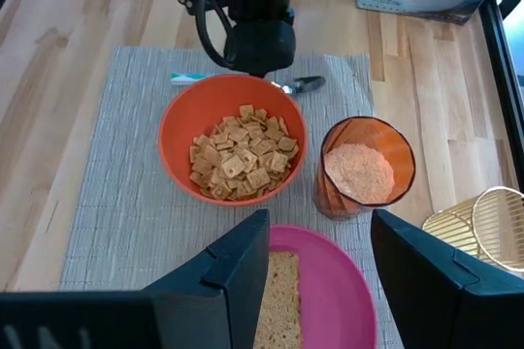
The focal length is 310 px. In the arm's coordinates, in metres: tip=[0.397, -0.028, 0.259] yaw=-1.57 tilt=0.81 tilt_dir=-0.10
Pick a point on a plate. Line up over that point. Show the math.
Plate: pixel (340, 323)
Going straight down, the gripper lands at: (283, 293)
Gap right in the image ≈ 0.061 m
Gap up in the image ≈ -0.028 m
Image right, in the arm's axes = (cos(yaw), sin(yaw)) = (cos(-1.57), sin(-1.57)) = (0.001, -1.000)
Image up, in the arm's axes = (-sin(yaw), cos(yaw)) = (1.000, 0.001)
Move = gap right × image right + gap up × image up = 0.061 × (0.001, -1.000) + (-0.028) × (1.000, 0.001) = (-0.028, -0.061) m
Goal = tip + move = (0.397, -0.028) + (-0.028, -0.061) = (0.369, -0.089) m
Length of the move = √((-0.028)² + (-0.061)²) = 0.067 m
Lined up before moving (within 0.02 m)? 0.067 ≥ 0.02, so no
